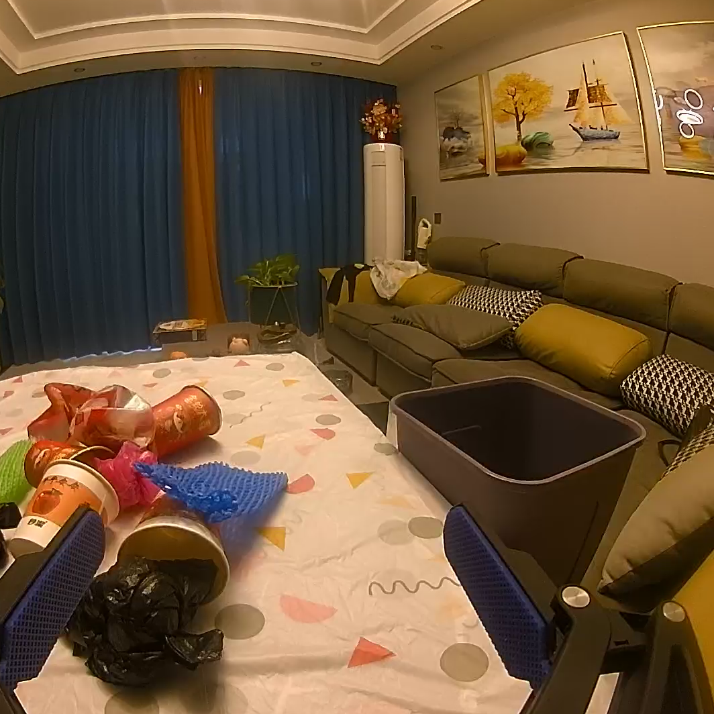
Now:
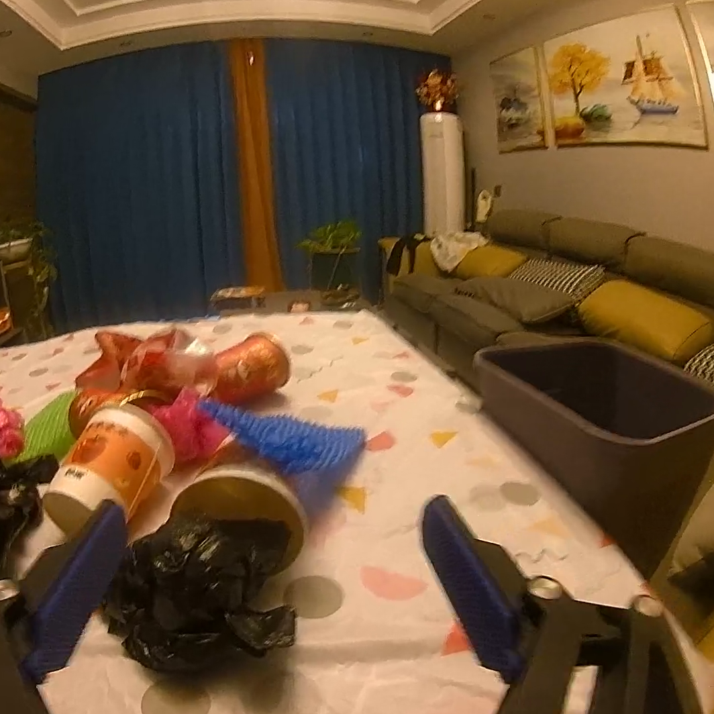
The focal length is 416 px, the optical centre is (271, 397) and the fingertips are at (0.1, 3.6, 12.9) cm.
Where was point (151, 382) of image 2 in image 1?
[96, 436]
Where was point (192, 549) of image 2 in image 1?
[136, 586]
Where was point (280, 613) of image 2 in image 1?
[210, 635]
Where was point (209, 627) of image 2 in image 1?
[152, 647]
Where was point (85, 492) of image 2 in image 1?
[45, 538]
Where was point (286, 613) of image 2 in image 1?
[214, 635]
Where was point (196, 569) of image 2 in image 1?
[140, 601]
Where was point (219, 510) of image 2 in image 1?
[156, 553]
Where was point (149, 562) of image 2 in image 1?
[103, 596]
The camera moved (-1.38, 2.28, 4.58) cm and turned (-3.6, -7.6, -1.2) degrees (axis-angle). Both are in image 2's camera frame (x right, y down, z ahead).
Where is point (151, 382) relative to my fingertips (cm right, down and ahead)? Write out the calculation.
In image 1: (96, 436)
Lens distortion: too large to triangulate
Depth by eye ≈ 34.1 cm
Right of the camera ≈ -10.1 cm
Down from the camera ≈ -1.3 cm
From the fingertips = (right, down, depth) - fingertips = (-10.1, -1.3, 34.1) - (0.1, 3.6, 12.9) = (-10.2, -4.9, 21.2) cm
Between the fingers? no
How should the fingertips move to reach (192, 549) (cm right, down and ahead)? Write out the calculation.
In image 1: (136, 586)
Lens distortion: too large to triangulate
Depth by eye ≈ 17.1 cm
Right of the camera ≈ -3.4 cm
Down from the camera ≈ 6.6 cm
From the fingertips = (right, down, depth) - fingertips = (-3.4, 6.6, 17.1) - (0.1, 3.6, 12.9) = (-3.5, 3.0, 4.2) cm
Between the fingers? no
